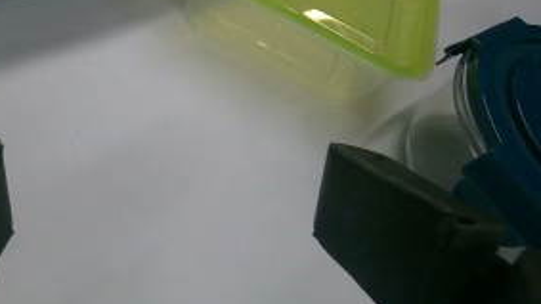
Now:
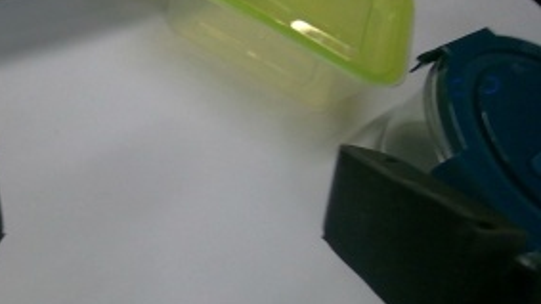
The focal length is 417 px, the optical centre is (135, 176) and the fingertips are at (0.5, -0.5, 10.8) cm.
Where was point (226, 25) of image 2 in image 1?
[245, 20]
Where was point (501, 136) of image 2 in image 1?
[537, 130]
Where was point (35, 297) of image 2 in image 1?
[45, 291]
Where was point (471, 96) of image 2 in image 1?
[504, 88]
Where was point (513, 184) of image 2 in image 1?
out of view
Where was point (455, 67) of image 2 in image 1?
[486, 59]
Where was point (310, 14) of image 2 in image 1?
[332, 6]
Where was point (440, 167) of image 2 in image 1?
[474, 163]
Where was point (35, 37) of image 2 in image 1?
[50, 35]
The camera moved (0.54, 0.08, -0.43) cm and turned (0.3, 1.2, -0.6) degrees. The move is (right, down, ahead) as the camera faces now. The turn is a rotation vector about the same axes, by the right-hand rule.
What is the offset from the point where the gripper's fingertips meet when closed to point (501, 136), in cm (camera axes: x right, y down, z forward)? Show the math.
Same point in image 1: (537, 130)
Lens distortion: small
Without the rotation = (537, 130) rotated by (-0.3, -1.2, 0.6) degrees = (521, 137)
Shift in x = 521 − 501 = 20 px
Pixels from centre = 521 − 135 = 386 px
Depth = (focal length × move right − pixels from centre × move ahead) / shift = (417 × 0.54 − 386 × (-0.43)) / 20 = (225.18 − (-165.98)) / 20 = 391.16 / 20 = 19.6 cm
Right of the camera ≈ 17.4 cm
Down from the camera ≈ -1.9 cm
From the fingertips = (right, down, depth) − fingertips = (17.4, -1.9, 19.6) − (0.5, -0.5, 10.8) = (16.9, -1.4, 8.8) cm
Is that point where the fingertips would close? no
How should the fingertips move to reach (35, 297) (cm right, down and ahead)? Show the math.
Same point in image 1: (45, 291)
Lens distortion: small
Without the rotation = (45, 291) rotated by (-0.3, -1.2, 0.6) degrees = (34, 293)
Shift in y = 293 − 297 = -4 px, too small to triangulate
Depth by eye ≈ 18.4 cm
Right of the camera = (x − centre x) × depth / focal length = (35 − 135) × 18.4 / 417 = -4.4 cm
Down from the camera = (y − centre y) × depth / focal length = (297 − 176) × 18.4 / 417 = 5.3 cm
From the fingertips = (right, down, depth) − fingertips = (-4.4, 5.3, 18.4) − (0.5, -0.5, 10.8) = (-4.9, 5.8, 7.6) cm
Is that point where the fingertips would close? no
